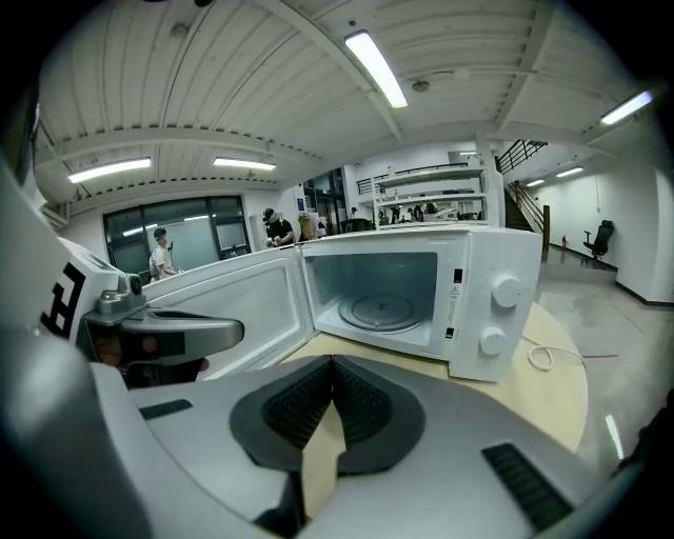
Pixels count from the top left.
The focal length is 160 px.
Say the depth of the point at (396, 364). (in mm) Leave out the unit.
290
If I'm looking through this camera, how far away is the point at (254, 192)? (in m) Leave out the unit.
4.046
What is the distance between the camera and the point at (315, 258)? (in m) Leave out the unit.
0.414
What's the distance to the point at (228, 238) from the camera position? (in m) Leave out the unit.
3.856
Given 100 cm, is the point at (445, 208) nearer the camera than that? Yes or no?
no
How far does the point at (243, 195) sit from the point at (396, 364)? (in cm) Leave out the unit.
505.0
